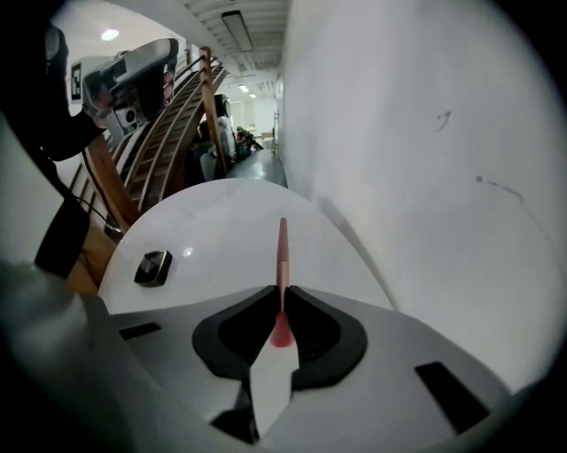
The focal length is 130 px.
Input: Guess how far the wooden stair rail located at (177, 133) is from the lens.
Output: About 133.4 cm.
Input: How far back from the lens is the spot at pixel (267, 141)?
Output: About 398.7 cm.
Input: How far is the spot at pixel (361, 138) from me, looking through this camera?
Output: About 20.8 cm.
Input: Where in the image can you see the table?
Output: (231, 222)
